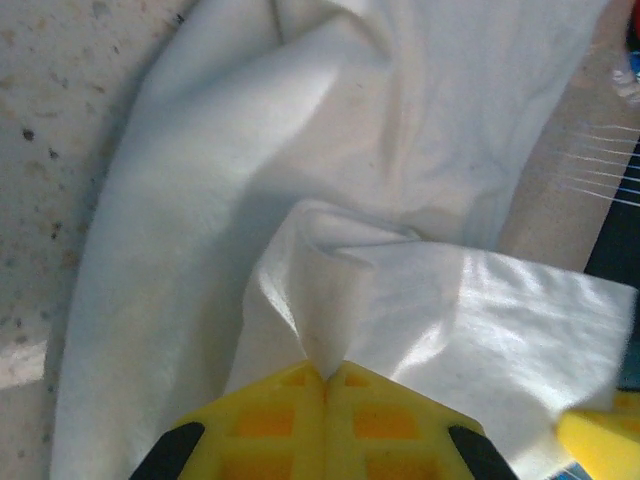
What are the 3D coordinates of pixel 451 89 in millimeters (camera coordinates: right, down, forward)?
(56, -64, 165)

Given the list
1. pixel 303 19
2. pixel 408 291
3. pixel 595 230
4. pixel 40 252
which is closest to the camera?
pixel 40 252

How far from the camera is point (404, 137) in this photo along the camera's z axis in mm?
150

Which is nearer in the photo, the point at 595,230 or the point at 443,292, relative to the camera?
the point at 443,292

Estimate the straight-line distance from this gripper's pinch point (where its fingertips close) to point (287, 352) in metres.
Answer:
0.03

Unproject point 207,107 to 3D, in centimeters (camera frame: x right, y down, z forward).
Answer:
(-2.7, -3.1, 9.2)

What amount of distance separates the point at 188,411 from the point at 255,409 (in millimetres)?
63

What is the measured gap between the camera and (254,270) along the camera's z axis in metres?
0.12

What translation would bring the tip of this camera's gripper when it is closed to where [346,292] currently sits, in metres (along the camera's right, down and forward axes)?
(0.006, -0.019, 0.021)

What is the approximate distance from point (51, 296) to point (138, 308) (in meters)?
0.02

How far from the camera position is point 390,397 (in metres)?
0.07

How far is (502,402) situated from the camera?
0.611 ft

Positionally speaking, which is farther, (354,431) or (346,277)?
(346,277)

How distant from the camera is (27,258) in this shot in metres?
0.08

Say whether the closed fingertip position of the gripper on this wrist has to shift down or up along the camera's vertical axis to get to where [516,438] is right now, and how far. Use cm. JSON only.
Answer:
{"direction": "down", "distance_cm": 6.3}

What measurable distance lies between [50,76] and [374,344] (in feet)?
0.44

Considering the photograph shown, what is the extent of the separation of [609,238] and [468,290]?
0.61m

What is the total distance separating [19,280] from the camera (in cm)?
8.3

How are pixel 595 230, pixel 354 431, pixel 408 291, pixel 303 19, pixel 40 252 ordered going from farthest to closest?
pixel 595 230 → pixel 408 291 → pixel 303 19 → pixel 40 252 → pixel 354 431

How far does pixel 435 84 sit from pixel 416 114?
0.02 m

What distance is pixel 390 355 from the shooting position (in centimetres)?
16.4

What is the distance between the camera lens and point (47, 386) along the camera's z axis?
94 millimetres

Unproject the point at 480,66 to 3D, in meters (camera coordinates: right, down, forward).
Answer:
(0.073, -0.079, 0.176)

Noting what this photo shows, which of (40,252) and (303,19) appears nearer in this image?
(40,252)

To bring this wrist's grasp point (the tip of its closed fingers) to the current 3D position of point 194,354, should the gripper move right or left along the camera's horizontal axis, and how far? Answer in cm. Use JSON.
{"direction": "left", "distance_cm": 3.9}

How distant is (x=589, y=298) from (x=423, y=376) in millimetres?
90

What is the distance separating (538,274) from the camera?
0.18m
